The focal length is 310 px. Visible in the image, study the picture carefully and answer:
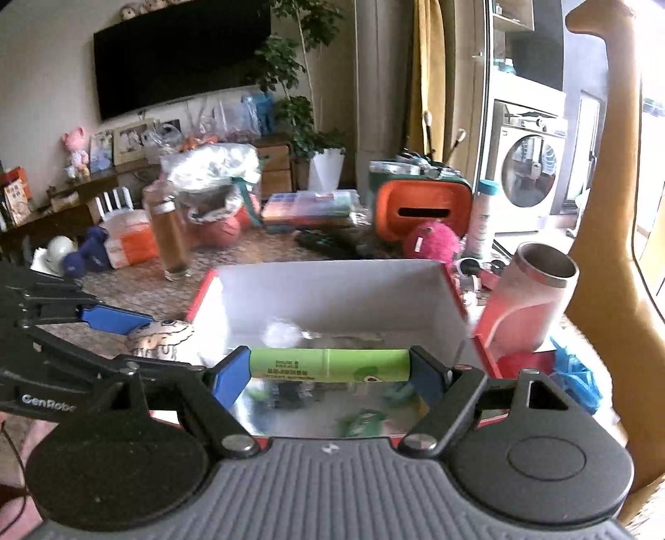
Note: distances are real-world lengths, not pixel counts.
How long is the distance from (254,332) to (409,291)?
0.219 meters

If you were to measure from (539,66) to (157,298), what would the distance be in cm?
223.7

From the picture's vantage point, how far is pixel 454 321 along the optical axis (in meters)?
0.317

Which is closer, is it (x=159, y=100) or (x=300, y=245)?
(x=300, y=245)

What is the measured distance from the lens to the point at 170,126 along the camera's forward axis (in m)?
1.576

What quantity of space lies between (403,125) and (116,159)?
1.964 meters

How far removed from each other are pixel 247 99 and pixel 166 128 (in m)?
0.537

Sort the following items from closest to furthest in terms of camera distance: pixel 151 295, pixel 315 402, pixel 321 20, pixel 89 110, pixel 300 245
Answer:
pixel 315 402 → pixel 151 295 → pixel 300 245 → pixel 321 20 → pixel 89 110

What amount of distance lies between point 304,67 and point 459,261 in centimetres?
166.2

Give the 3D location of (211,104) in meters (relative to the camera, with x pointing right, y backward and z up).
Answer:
(-0.795, -1.738, 1.156)

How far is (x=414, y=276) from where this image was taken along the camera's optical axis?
1.229 ft

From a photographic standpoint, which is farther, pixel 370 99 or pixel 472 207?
pixel 370 99

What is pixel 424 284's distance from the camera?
379mm

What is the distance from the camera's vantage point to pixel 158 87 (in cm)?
153.0

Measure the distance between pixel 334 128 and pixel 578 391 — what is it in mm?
1919

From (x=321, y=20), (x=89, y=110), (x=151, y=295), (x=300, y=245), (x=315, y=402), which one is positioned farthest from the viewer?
(x=89, y=110)

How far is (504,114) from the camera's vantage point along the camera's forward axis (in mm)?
1382

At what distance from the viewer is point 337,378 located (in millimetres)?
139

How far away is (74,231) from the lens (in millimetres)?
1633

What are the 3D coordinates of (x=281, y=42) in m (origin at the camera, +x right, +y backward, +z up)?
(-0.283, -1.405, 1.354)

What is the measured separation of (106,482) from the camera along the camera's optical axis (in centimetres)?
3.5

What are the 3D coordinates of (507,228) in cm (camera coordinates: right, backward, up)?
(117.6, -180.3, 32.4)

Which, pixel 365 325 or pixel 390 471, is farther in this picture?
pixel 365 325
